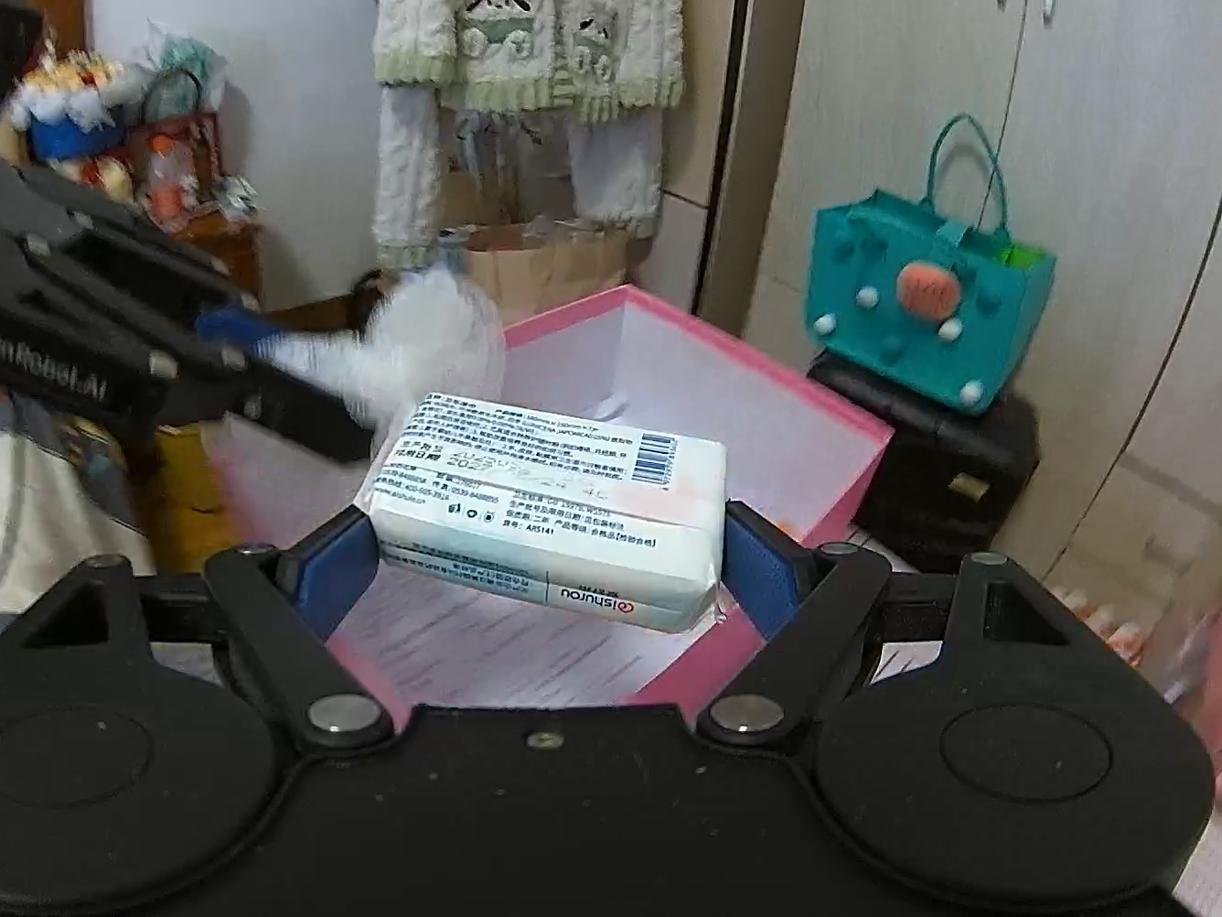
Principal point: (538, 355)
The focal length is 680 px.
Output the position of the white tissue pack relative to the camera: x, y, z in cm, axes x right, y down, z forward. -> (0.3, 2.8, 13.1)
